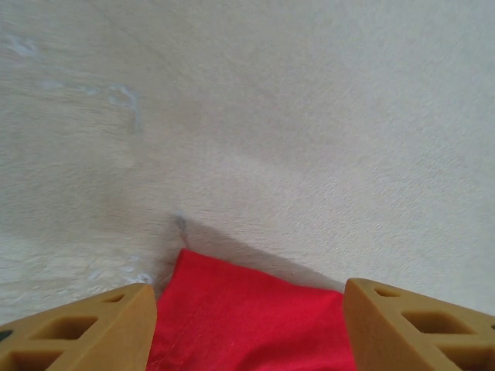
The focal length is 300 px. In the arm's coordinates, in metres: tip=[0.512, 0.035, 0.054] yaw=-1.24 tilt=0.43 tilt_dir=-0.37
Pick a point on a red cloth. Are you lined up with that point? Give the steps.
Red cloth: pixel (229, 317)
Spot straight below the gripper: (225, 258)
Error right in the image ≈ 0.001 m
Error up in the image ≈ -0.027 m
Image right, in the arm's axes = (cos(yaw), sin(yaw)) = (cos(-1.24), sin(-1.24)) = (0.325, -0.946)
Image up, in the arm's axes = (-sin(yaw), cos(yaw)) = (0.946, 0.325)
Move = error right * image right + error up * image up = 0.001 * (0.325, -0.946) + (-0.027) * (0.946, 0.325) = (-0.025, -0.010) m
Target = tip + move = (0.512, 0.035) + (-0.025, -0.010) = (0.487, 0.025) m
Distance to move = sqrt((-0.025)^2 + (-0.010)^2) = 0.027 m
Lined up (within 0.02 m)? 0.027 >= 0.02, so no
